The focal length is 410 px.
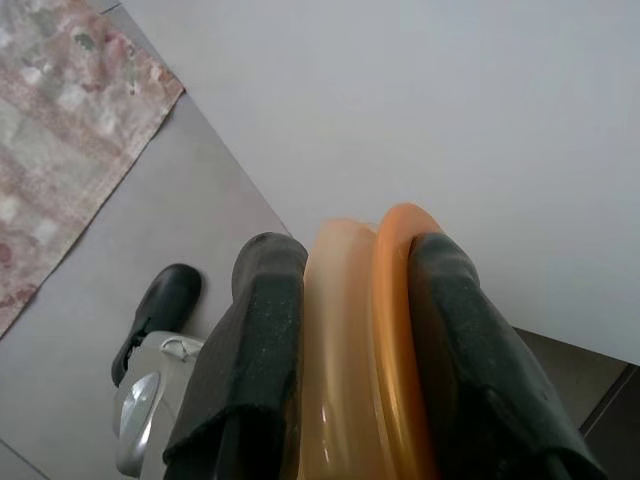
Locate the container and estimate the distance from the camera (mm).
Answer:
(364, 350), 73 mm

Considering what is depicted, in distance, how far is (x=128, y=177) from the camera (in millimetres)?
588

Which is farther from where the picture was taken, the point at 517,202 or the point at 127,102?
the point at 127,102

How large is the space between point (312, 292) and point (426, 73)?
18.8 cm

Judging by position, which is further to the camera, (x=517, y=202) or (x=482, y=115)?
(x=517, y=202)

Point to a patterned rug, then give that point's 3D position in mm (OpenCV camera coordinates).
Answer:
(60, 129), at (-366, -153, 553)

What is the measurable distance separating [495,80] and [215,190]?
50.4 centimetres

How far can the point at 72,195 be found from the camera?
1.850 feet

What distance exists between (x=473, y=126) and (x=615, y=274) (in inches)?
4.51

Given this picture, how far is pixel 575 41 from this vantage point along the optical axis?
0.523 feet

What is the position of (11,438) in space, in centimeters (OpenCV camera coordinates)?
(-42.8, 27.0, 54.9)

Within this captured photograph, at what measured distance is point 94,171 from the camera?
57.2cm

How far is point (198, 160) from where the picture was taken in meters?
0.620

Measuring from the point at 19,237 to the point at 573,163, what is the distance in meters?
0.640

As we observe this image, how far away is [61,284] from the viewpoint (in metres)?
0.564

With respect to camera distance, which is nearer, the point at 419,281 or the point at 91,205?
the point at 419,281

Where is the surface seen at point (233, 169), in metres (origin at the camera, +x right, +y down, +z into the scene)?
(-0.146, -0.112, 0.641)

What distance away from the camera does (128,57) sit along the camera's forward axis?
0.576m

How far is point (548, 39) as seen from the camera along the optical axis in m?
0.166
